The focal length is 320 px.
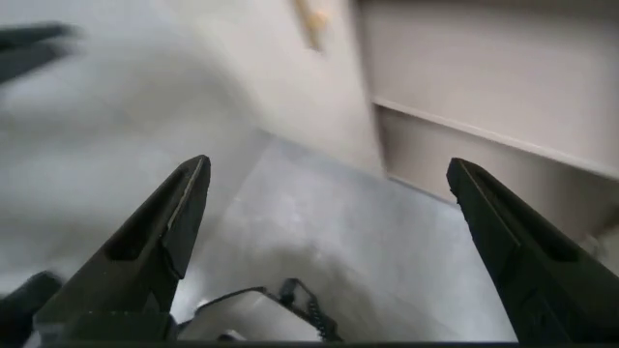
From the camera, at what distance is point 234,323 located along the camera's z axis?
0.73 m

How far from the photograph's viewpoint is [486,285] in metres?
0.72
